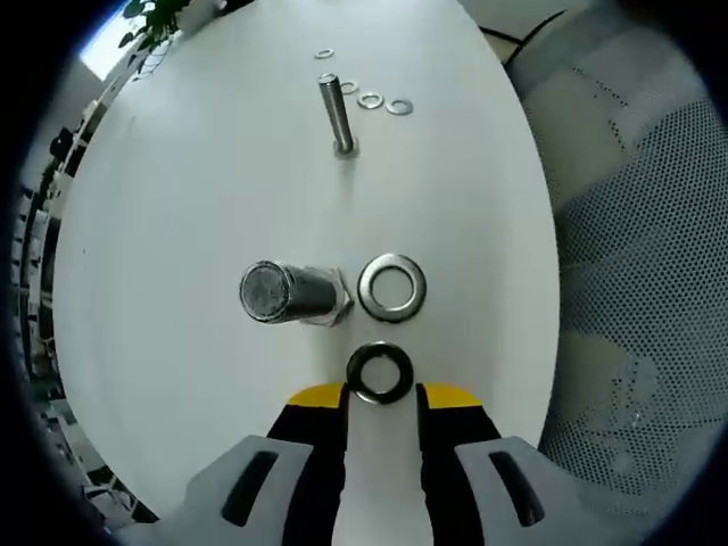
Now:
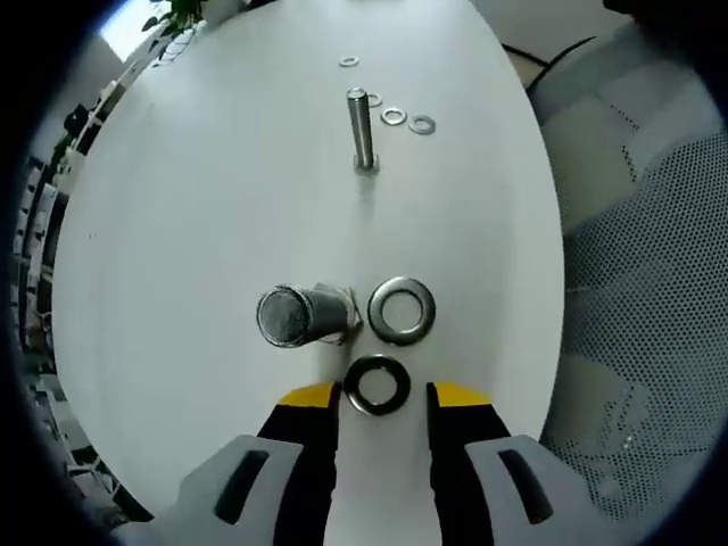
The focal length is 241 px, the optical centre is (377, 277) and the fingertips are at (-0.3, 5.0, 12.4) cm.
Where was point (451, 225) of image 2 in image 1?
[435, 201]
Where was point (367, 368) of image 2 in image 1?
[369, 356]
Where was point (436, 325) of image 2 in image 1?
[428, 300]
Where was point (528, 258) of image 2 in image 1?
[518, 234]
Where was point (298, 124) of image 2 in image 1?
[278, 118]
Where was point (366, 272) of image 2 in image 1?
[354, 252]
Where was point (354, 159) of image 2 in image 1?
[334, 145]
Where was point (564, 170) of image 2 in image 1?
[548, 144]
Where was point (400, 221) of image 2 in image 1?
[384, 199]
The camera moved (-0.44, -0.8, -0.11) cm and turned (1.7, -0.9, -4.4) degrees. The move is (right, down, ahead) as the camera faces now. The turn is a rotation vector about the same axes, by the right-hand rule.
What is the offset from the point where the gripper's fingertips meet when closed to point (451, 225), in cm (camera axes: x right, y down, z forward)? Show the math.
Same point in image 1: (435, 201)
Lens distortion: too large to triangulate
Estimated depth ≈ 14.2 cm
Right of the camera ≈ 4.5 cm
Down from the camera ≈ -3.2 cm
From the fingertips = (right, down, depth) − fingertips = (4.5, -3.2, 14.2) − (-0.3, 5.0, 12.4) = (4.8, -8.2, 1.8) cm
Between the fingers? no
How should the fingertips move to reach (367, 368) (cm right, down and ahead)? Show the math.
Same point in image 1: (369, 356)
Lens distortion: too large to triangulate
Estimated depth ≈ 12.9 cm
Right of the camera ≈ -0.6 cm
Down from the camera ≈ 5.1 cm
From the fingertips = (right, down, depth) − fingertips = (-0.6, 5.1, 12.9) − (-0.3, 5.0, 12.4) = (-0.3, 0.1, 0.5) cm
Between the fingers? yes
